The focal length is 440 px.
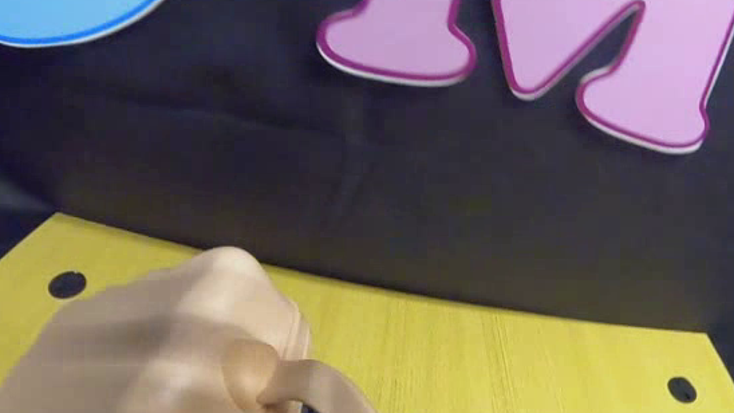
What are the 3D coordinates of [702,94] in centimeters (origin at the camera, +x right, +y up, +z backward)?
(30.1, 12.2, -28.9)

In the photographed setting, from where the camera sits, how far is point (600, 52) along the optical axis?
0.289 m

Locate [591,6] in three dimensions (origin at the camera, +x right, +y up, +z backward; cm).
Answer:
(16.9, 17.9, -26.4)

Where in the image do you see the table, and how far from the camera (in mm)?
[545, 374], 453 mm

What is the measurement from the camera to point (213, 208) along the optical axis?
46.2cm

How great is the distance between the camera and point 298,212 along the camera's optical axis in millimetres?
450

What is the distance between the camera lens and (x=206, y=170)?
0.426m

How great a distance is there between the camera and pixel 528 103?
1.096 feet

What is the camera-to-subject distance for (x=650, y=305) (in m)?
0.496

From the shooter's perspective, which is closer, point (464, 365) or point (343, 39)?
point (343, 39)

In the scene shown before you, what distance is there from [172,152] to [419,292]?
349 millimetres

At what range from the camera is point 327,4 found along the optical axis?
0.295 metres

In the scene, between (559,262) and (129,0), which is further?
(559,262)

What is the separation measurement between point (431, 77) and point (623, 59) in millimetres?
162

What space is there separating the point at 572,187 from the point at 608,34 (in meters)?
0.174

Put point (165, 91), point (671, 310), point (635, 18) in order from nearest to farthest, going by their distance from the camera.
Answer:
1. point (635, 18)
2. point (165, 91)
3. point (671, 310)

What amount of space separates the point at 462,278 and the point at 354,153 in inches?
8.78

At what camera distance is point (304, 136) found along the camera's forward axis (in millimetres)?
387
